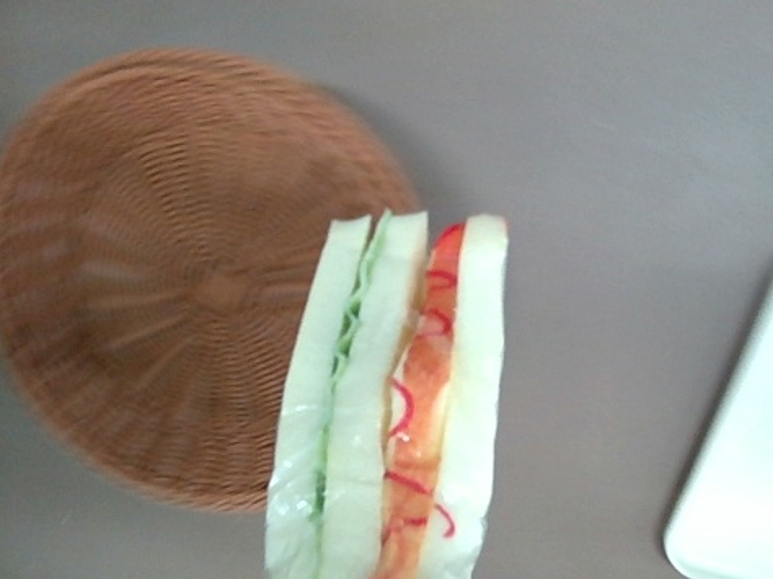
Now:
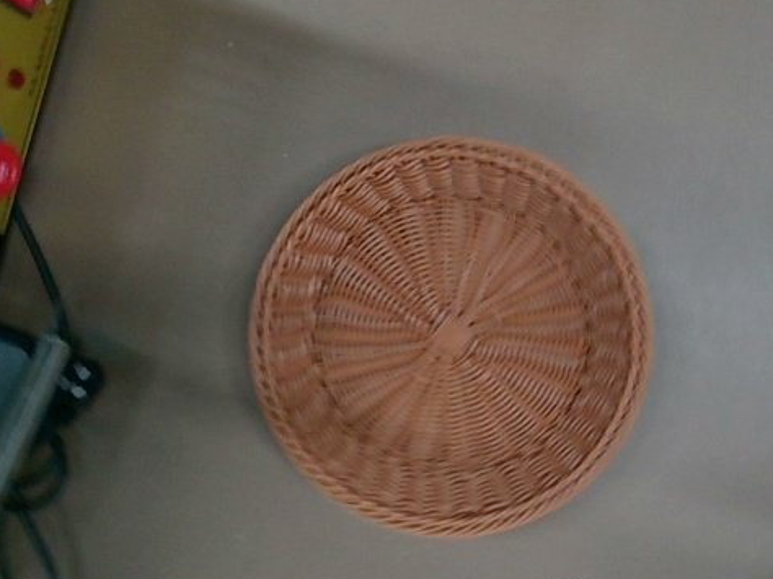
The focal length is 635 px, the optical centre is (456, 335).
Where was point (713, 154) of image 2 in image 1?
[504, 18]
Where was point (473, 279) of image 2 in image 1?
[232, 222]
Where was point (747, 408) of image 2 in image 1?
[588, 329]
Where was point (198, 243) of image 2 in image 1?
out of view
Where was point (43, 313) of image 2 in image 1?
out of view
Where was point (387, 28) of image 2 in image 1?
out of view
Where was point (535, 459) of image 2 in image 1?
hidden
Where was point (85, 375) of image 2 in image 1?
out of view
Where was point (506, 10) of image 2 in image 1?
out of view
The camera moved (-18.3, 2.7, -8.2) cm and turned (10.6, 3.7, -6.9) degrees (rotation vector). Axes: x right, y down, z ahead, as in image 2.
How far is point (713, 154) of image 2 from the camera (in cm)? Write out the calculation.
In image 1: (504, 18)
Lens distortion: small
Without the rotation = (504, 18) rotated by (-10.6, -3.7, 6.9) degrees = (489, 159)
Shift in x = 489 - 713 = -224 px
Pixels from centre = 489 - 456 = 33 px
Depth = (focal length · move right - pixels from centre · move ahead) / shift = (635 · (-18.3) - 33 · (-8.2)) / (-224) = (-11620.5 - (-270.6)) / (-224) = -11349.9 / (-224) = 50.7 cm
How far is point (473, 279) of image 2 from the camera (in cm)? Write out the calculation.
In image 1: (232, 222)
Lens distortion: small
Without the rotation = (232, 222) rotated by (-10.6, -3.7, 6.9) degrees = (198, 311)
Shift in x = 198 - 473 = -275 px
Pixels from centre = 198 - 456 = -258 px
Depth = (focal length · move right - pixels from centre · move ahead) / shift = (635 · (-18.3) - (-258) · (-8.2)) / (-275) = (-11620.5 - 2115.6) / (-275) = -13736.1 / (-275) = 49.9 cm
